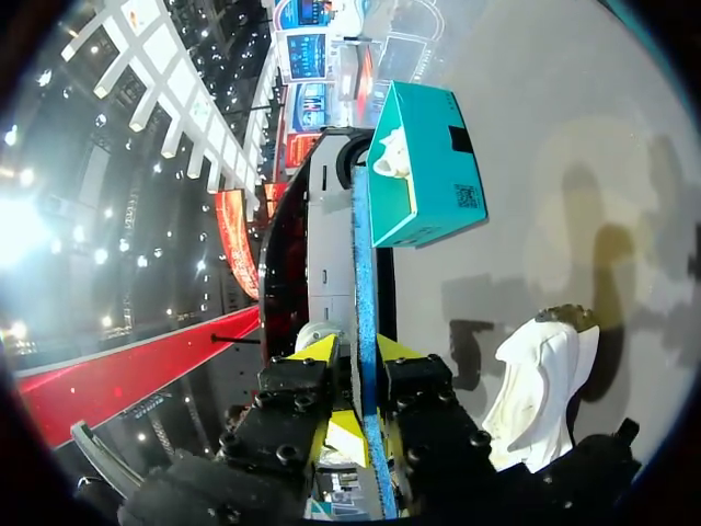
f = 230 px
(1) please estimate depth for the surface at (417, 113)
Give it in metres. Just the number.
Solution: 0.365
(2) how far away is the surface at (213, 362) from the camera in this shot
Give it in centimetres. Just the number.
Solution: 545.0
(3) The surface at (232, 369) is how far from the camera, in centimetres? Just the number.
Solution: 562.4
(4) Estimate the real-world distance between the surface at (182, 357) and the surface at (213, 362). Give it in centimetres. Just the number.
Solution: 137.8
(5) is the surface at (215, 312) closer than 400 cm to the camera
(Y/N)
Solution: N.
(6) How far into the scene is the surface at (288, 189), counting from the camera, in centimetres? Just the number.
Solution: 267.2
